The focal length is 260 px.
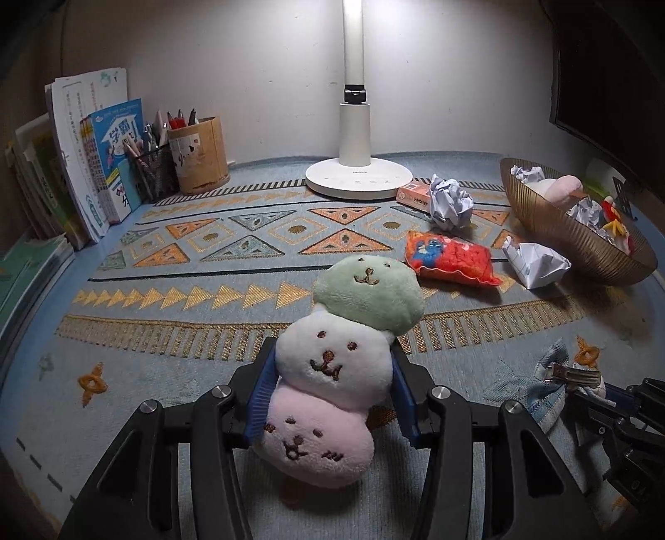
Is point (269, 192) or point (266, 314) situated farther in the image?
point (269, 192)

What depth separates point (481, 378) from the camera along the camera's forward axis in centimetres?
13.1

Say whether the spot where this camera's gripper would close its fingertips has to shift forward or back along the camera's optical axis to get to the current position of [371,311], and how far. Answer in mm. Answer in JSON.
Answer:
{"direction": "back", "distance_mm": 23}

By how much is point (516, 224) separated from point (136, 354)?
0.437 m

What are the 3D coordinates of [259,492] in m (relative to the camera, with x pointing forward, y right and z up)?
(0.090, -0.035, -0.107)

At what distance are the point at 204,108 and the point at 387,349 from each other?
493mm

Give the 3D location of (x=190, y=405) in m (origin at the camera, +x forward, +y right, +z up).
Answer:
(0.073, -0.050, -0.046)

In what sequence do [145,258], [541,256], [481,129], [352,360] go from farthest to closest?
[481,129] > [145,258] > [541,256] > [352,360]

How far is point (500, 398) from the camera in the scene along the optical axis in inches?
4.64

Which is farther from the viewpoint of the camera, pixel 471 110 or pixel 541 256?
pixel 471 110

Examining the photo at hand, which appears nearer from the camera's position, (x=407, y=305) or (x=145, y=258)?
(x=407, y=305)

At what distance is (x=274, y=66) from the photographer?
31.5cm

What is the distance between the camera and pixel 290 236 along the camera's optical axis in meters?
0.254

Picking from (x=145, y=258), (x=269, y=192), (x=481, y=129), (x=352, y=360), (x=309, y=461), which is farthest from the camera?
(x=481, y=129)

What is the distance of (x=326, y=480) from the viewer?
7.3cm

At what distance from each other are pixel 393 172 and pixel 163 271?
33.0 centimetres

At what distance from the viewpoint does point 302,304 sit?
0.607 ft

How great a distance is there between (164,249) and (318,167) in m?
0.253

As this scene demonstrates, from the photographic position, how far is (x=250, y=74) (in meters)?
0.322

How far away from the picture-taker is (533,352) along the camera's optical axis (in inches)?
5.38

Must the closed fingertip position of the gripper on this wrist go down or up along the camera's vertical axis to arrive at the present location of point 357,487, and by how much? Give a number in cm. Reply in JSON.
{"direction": "down", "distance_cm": 6.7}

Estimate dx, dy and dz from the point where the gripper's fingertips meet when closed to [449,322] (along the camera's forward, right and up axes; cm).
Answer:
(3.6, 8.6, 0.3)

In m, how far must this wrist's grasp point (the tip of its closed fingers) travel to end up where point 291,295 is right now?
0.072

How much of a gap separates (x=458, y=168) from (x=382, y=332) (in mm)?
443

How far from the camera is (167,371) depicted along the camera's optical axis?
0.462ft

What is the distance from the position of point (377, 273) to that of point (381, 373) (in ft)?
0.146

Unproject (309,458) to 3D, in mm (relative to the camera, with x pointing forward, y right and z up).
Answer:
(73, -7, -64)
